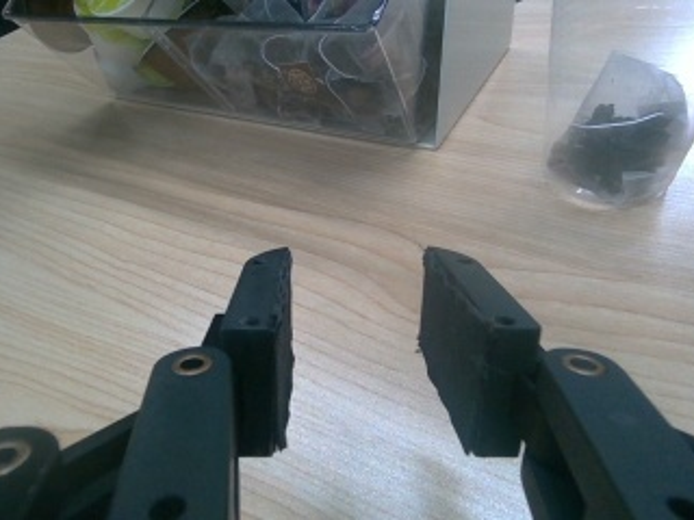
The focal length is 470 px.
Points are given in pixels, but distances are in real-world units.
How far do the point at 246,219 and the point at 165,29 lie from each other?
0.107m

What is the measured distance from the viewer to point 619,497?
1.94 inches

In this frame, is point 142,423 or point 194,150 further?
point 194,150

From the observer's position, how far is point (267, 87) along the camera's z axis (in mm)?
244

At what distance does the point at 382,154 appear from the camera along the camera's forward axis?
9.69 inches

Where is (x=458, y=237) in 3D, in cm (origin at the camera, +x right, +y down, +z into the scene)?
(4.6, -0.9, 19.7)

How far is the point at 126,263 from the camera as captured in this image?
214 mm

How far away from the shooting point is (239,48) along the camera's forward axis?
21.6 cm

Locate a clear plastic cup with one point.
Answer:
(640, 98)

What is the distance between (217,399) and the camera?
2.42 inches

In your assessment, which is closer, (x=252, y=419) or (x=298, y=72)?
(x=252, y=419)

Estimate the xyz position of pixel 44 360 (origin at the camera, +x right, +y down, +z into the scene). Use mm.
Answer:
(-120, 40, 179)

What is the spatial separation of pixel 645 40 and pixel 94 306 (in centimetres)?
22.5

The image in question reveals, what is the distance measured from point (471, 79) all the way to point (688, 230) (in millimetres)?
130

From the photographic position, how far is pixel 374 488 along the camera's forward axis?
132 mm

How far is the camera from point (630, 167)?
183mm

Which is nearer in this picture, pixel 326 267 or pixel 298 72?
pixel 326 267

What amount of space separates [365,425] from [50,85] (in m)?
0.417
